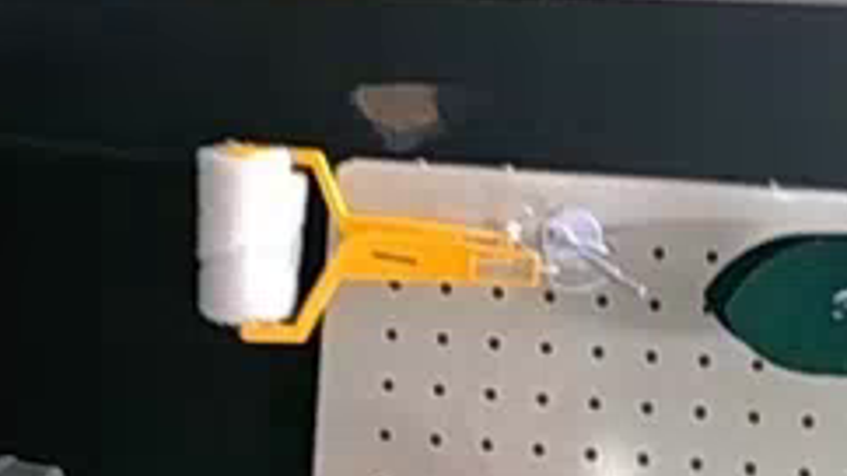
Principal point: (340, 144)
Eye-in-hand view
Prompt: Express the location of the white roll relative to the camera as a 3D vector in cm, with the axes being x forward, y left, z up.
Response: [34.3, 4.1, -1.9]

